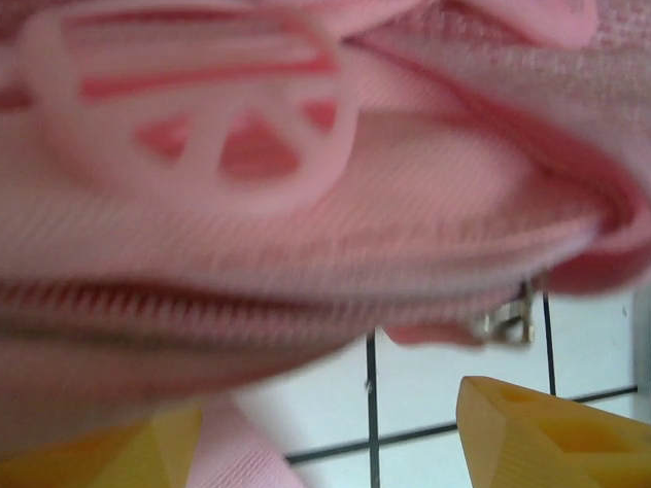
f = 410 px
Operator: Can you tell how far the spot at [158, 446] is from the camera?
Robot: approximately 2.8 in
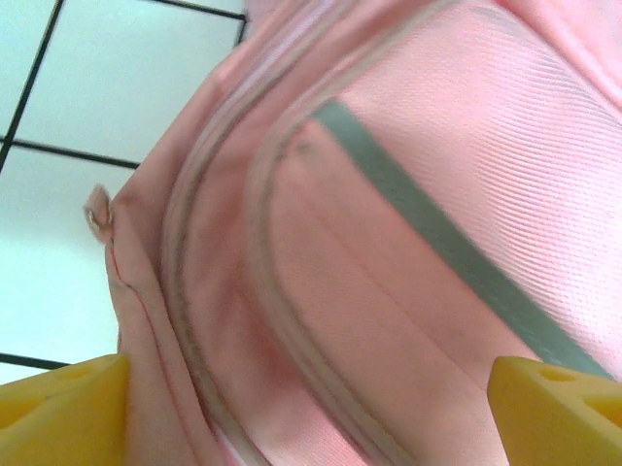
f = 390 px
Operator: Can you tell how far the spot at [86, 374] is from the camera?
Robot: approximately 3.1 in
